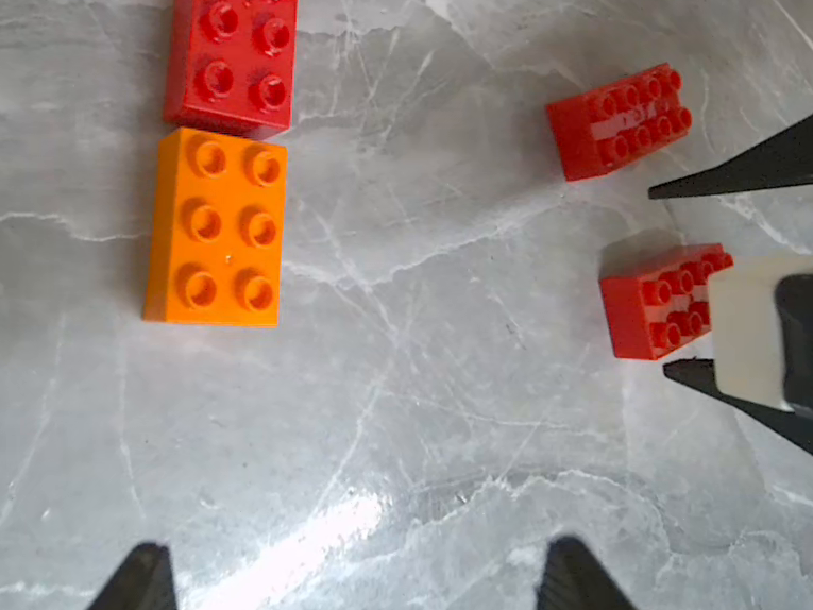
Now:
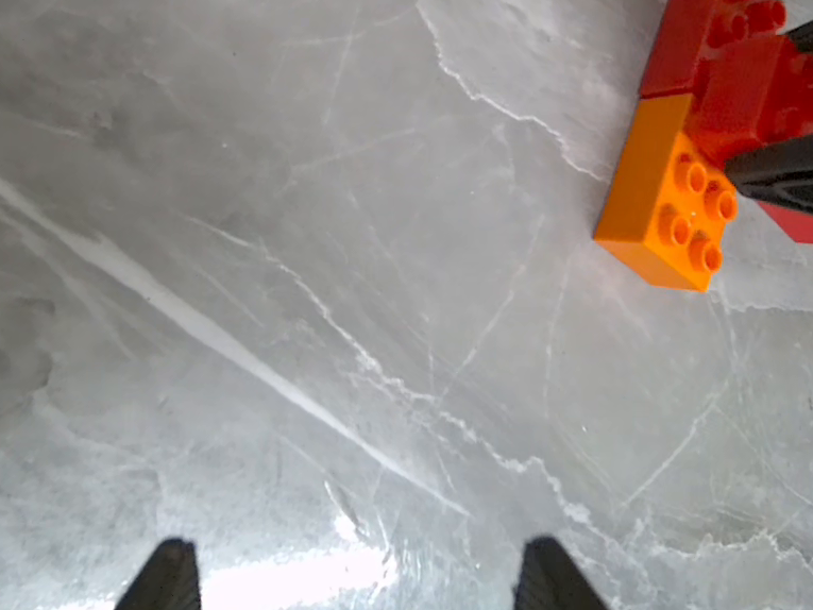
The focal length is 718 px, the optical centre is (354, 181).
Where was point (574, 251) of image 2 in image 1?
[124, 329]
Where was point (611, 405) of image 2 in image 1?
[236, 460]
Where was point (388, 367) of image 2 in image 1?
out of view
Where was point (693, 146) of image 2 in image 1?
[207, 171]
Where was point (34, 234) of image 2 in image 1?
out of view
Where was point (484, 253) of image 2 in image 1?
out of view
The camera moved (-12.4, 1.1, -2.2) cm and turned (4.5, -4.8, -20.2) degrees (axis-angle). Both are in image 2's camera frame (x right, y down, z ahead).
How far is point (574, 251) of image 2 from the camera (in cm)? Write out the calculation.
Same point in image 1: (124, 329)
Lens distortion: small, but non-square pixels can throw off triangulation
Estimated depth ≈ 21.8 cm
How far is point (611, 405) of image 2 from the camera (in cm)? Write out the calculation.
Same point in image 1: (236, 460)
Lens distortion: small, but non-square pixels can throw off triangulation
Estimated depth ≈ 22.5 cm
